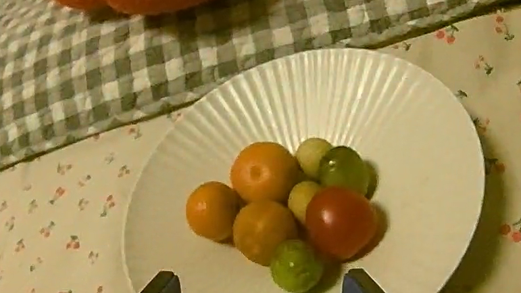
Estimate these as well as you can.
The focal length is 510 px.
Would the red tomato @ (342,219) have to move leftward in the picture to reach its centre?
yes
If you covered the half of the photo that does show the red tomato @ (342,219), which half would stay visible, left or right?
left
